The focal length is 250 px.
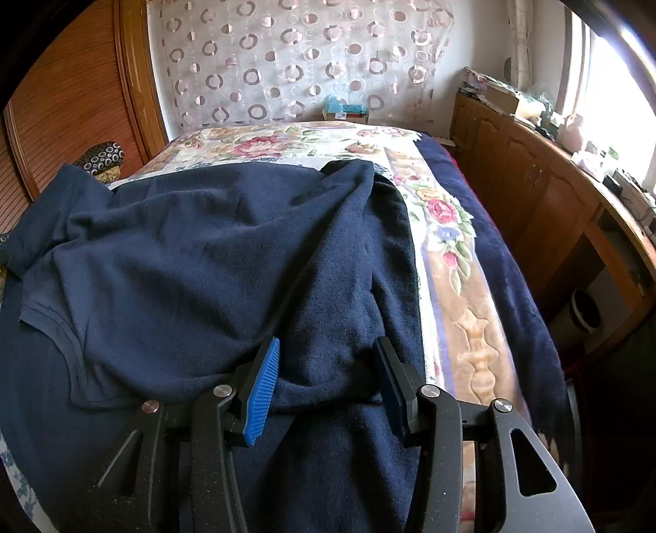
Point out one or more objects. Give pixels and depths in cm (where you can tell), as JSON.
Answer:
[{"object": "wooden cabinet", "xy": [532, 171]}, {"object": "floral bedspread", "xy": [447, 230], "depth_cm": 60.6}]

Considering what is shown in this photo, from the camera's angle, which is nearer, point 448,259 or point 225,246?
point 225,246

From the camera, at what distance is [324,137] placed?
3.386 feet

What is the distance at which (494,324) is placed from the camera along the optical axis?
0.424 meters

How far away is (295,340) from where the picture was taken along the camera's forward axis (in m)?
0.122

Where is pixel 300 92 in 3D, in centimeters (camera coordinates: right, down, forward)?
(-18.6, -138.4, 149.7)

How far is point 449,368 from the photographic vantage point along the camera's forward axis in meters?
0.371

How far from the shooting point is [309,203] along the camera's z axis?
0.188 meters

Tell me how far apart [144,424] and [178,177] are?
0.927ft

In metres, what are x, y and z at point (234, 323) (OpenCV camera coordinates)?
(-0.052, 0.025, 0.137)

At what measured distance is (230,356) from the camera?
127 millimetres

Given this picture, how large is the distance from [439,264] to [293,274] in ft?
1.523

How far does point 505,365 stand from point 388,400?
42.8 centimetres

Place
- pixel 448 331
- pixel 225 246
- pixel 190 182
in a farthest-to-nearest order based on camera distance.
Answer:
pixel 448 331 → pixel 190 182 → pixel 225 246

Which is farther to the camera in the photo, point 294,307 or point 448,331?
point 448,331

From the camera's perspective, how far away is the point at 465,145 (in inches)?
55.40

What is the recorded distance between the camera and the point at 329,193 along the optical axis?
0.198 meters

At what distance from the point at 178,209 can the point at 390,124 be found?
1.924 metres
